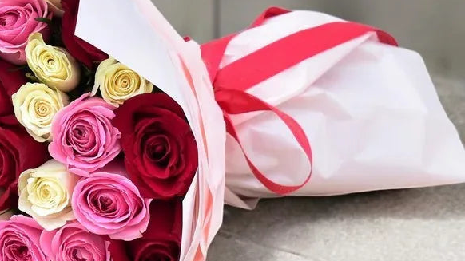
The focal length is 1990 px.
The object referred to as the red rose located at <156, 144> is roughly 7 centimeters long.
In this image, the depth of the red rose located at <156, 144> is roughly 123 centimeters.
